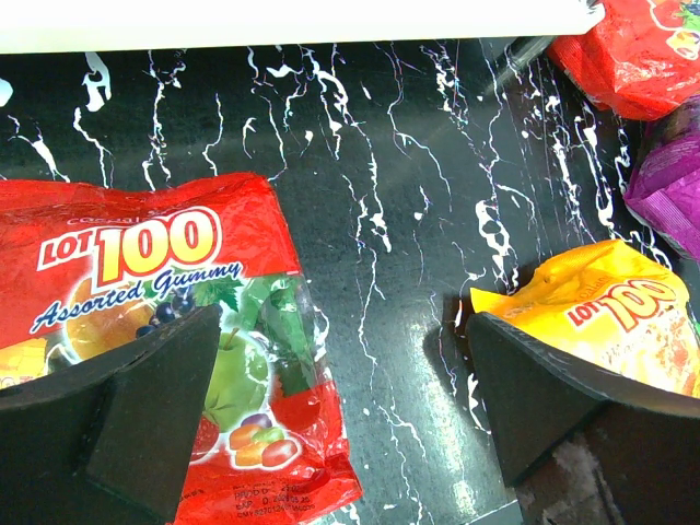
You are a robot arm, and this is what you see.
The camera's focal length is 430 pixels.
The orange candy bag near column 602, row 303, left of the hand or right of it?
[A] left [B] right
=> B
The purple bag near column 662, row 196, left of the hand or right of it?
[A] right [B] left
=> A
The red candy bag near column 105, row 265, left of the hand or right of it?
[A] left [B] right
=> A
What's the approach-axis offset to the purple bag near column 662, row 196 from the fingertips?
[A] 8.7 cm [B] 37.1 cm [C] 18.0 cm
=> C
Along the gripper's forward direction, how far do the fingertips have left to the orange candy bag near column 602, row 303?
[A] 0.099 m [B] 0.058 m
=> B
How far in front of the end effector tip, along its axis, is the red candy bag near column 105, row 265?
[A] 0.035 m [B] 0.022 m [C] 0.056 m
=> B
